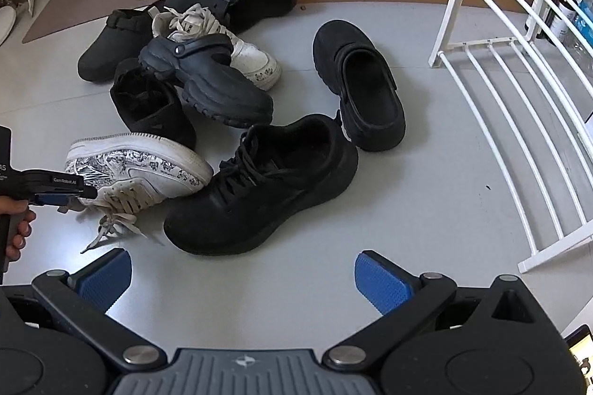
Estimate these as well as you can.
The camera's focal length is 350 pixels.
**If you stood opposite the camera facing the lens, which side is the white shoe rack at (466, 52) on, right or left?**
left

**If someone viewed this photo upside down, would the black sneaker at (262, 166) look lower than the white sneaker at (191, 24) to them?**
no

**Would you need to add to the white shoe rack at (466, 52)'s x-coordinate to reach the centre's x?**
no

